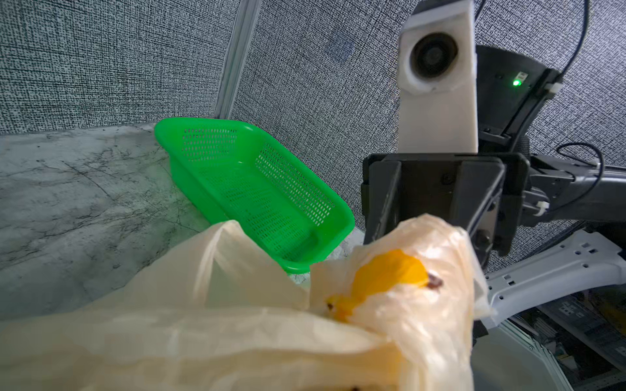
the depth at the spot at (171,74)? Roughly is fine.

0.54 m.

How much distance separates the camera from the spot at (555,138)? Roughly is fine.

0.49 m.

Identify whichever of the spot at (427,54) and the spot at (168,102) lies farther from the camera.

The spot at (168,102).

